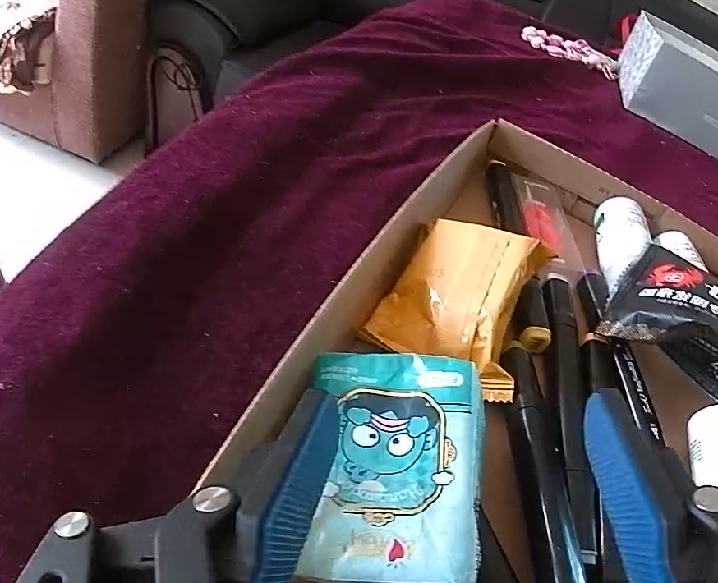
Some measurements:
Give me the range from the camera to the spot at pixel x=238, y=212.
A: 35.0 cm
B: 80.4 cm
C: 23.1 cm
D: 53.0 cm
C
Find out if the spot at pixel x=457, y=18 is farther than 72 cm from the camera
A: No
B: Yes
A
I need to know which is nearer the camera, the spot at pixel x=601, y=10 or the spot at pixel x=531, y=561.
A: the spot at pixel x=601, y=10
B: the spot at pixel x=531, y=561
B
Compute the norm of the vector from the spot at pixel x=457, y=18 to the spot at pixel x=424, y=216.
A: 192.5 cm
B: 88.1 cm
C: 40.3 cm
C
camera to the spot at pixel x=154, y=91 distance pls
A: 63.2 cm
B: 436.6 cm
C: 229.3 cm
D: 120.4 cm
D
How far into the scene is the spot at pixel x=424, y=216, counting from the camera?
A: 12.4 cm
B: 23.4 cm
B
